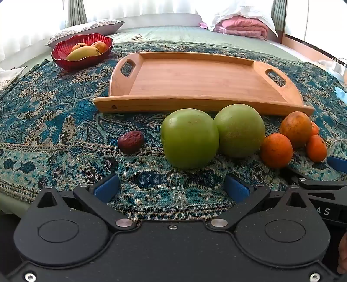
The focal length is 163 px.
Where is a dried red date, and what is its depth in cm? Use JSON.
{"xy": [130, 142], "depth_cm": 16.3}
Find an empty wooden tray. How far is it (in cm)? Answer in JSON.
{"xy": [195, 101], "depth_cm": 21.4}
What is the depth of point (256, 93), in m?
0.272
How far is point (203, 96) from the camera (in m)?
0.213
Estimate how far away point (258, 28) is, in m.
1.063
